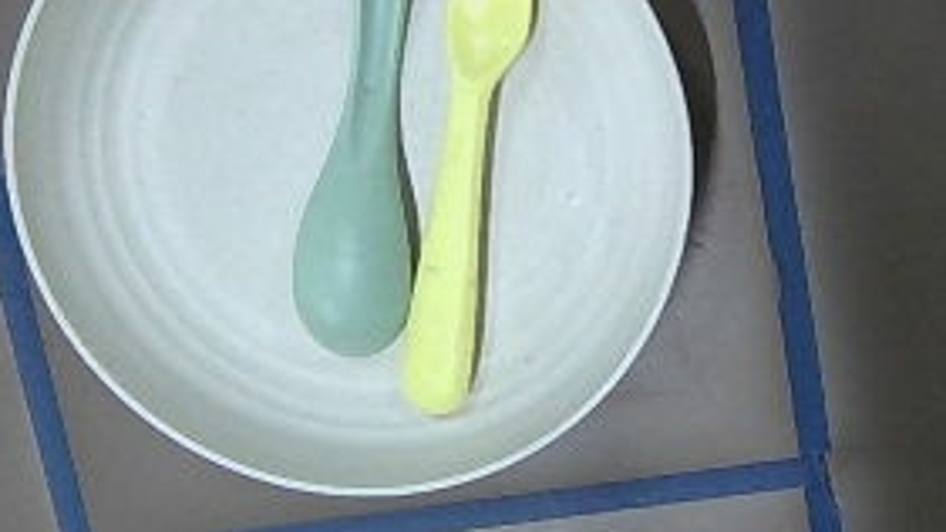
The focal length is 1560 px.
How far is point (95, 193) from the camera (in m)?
0.475
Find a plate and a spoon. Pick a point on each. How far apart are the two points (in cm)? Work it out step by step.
Plate: pixel (176, 75), depth ≈ 47.3 cm
Spoon: pixel (358, 227), depth ≈ 47.0 cm
Gap across the image ≈ 7.2 cm
Depth gap = 47.3 - 47.0 = 0.3 cm
Straight-line distance = √(gap across the image² + depth gap²) = √(7.2² + 0.3²) = 7.2 cm
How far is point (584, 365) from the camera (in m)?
0.477
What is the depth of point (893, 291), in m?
0.480
